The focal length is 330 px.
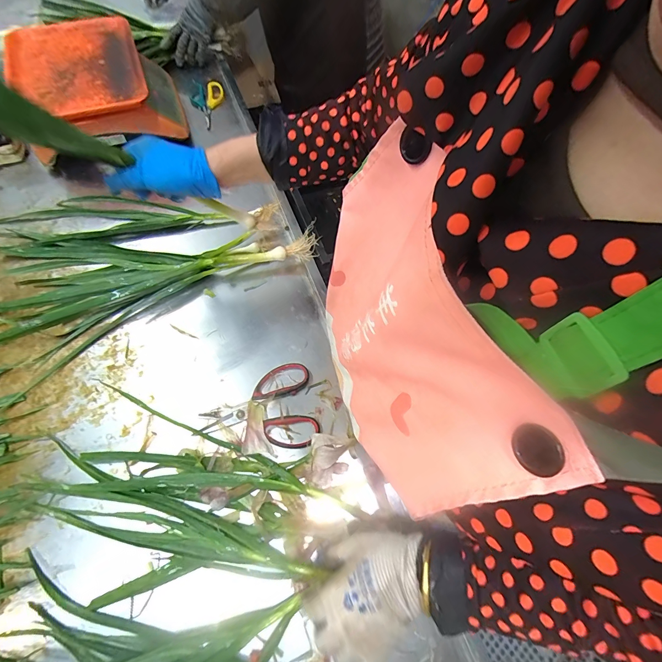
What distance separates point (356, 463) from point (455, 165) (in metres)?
0.414

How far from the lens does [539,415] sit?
6.18 inches

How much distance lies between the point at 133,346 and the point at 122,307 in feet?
0.226

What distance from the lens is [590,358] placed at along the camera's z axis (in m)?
0.131

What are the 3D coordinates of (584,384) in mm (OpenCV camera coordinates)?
(100, 21, 132)

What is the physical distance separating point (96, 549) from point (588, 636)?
1.726 feet

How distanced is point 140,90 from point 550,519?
857mm

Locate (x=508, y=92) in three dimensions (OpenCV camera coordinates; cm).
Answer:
(7.5, -10.1, 14.2)

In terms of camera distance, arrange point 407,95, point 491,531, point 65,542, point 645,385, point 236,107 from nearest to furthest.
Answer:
point 645,385 → point 407,95 → point 491,531 → point 65,542 → point 236,107

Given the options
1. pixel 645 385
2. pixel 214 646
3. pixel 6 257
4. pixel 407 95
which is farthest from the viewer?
pixel 6 257

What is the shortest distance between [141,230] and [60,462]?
0.402 metres

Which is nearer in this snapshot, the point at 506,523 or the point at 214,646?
the point at 506,523

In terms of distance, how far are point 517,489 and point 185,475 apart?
0.408 m

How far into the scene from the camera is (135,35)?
0.768 meters

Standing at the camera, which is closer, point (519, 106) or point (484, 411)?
point (519, 106)

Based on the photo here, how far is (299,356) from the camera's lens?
55.6 cm

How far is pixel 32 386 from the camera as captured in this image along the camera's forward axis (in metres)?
0.500

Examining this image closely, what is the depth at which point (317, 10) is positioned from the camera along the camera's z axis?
0.744 m

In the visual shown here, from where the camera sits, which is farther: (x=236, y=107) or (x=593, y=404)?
(x=236, y=107)

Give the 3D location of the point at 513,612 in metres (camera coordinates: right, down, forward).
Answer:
(0.149, 0.230, 0.272)

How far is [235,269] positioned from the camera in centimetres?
61.0

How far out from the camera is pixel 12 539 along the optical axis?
425mm

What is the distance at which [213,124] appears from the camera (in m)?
0.781
